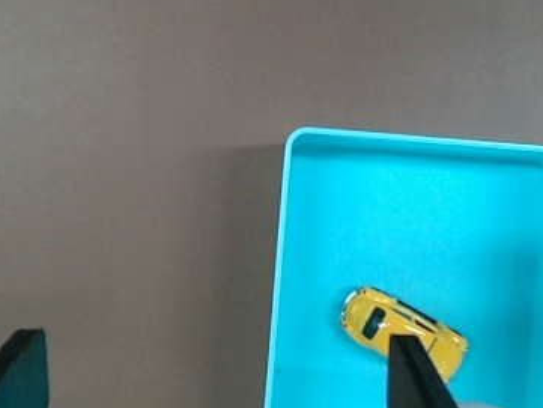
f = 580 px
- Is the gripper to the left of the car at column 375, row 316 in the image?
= Yes.
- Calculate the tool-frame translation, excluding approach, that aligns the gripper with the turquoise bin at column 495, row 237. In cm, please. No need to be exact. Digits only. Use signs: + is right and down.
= (+22, +7)
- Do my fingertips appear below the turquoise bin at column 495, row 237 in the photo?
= Yes.
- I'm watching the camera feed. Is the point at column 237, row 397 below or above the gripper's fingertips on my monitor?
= Below.
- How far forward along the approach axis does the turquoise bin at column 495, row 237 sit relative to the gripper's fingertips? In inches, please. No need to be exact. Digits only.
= 13
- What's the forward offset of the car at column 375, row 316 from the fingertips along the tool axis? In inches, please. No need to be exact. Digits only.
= 12
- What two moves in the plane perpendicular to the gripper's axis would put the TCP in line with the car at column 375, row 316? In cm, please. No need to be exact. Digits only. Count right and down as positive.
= (+11, +12)
